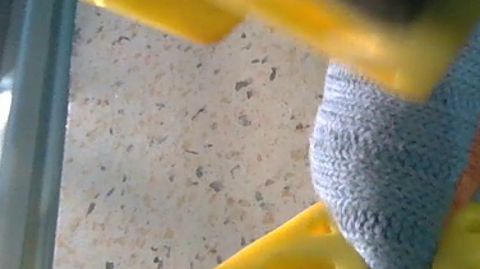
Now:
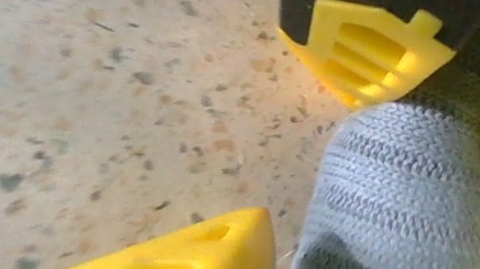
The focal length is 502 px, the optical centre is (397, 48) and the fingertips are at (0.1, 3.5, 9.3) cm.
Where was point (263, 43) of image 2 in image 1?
[300, 133]
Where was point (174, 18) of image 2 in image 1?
[235, 132]
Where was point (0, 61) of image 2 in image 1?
[139, 193]
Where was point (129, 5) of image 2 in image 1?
[207, 131]
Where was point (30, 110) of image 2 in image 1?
[152, 225]
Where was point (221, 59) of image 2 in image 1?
[268, 156]
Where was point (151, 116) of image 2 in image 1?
[221, 217]
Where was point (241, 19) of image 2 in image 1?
[282, 117]
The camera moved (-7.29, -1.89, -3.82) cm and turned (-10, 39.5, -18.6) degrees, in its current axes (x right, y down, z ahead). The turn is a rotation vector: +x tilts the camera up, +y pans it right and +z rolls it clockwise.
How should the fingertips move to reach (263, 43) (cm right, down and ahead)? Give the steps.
In image 1: (300, 133)
Lens distortion: small
Without the rotation = (300, 133) rotated by (10, -39.5, 18.6) degrees = (-222, -70)
Parallax in x = -222 - 263 = -485 px
Pixels from centre = -222 - 397 = -619 px
Depth = (focal length · move right - pixels from centre · move ahead) / parallax = (502 · (-7.29) - (-619) · (-3.82)) / (-485) = (-3659.58 - 2364.58) / (-485) = -6024.16 / (-485) = 12.4 cm
Right of the camera = (x - centre x) · depth / focal length = (263 - 397) · 12.4 / 502 = -3.3 cm
Down from the camera = (y - centre y) · depth / focal length = (43 - 48) · 12.4 / 502 = -0.1 cm
From the fingertips = (right, down, depth) - fingertips = (-3.3, -0.1, 12.4) - (0.1, 3.5, 9.3) = (-3.4, -3.6, 3.1) cm
Is that point where the fingertips would close? no
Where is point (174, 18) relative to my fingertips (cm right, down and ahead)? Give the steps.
In image 1: (235, 132)
Lens distortion: small
Without the rotation = (235, 132) rotated by (10, -39.5, 18.6) degrees = (-399, -116)
Parallax in x = -399 - 174 = -573 px
Pixels from centre = -399 - 397 = -796 px
Depth = (focal length · move right - pixels from centre · move ahead) / parallax = (502 · (-7.29) - (-796) · (-3.82)) / (-573) = (-3659.58 - 3040.72) / (-573) = -6700.3 / (-573) = 11.7 cm
Right of the camera = (x - centre x) · depth / focal length = (174 - 397) · 11.7 / 502 = -5.2 cm
Down from the camera = (y - centre y) · depth / focal length = (18 - 48) · 11.7 / 502 = -0.7 cm
From the fingertips = (right, down, depth) - fingertips = (-5.2, -0.7, 11.7) - (0.1, 3.5, 9.3) = (-5.3, -4.2, 2.4) cm
Is that point where the fingertips would close? no
